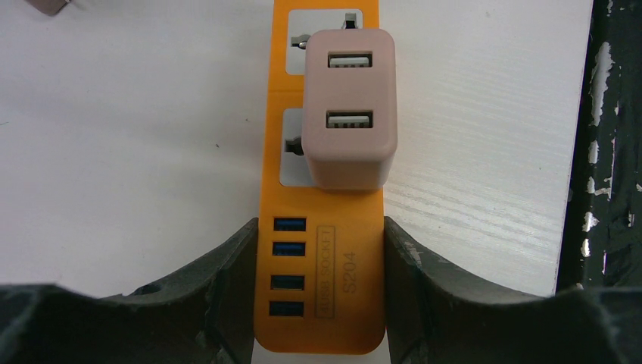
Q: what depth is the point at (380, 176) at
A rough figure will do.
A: Roughly 4 in.
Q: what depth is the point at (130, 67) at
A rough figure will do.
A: Roughly 7 in.
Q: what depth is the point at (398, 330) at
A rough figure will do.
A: Roughly 4 in.
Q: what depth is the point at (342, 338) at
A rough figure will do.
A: Roughly 5 in.
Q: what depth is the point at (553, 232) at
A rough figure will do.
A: Roughly 6 in.
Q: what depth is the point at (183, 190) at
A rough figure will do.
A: Roughly 7 in.
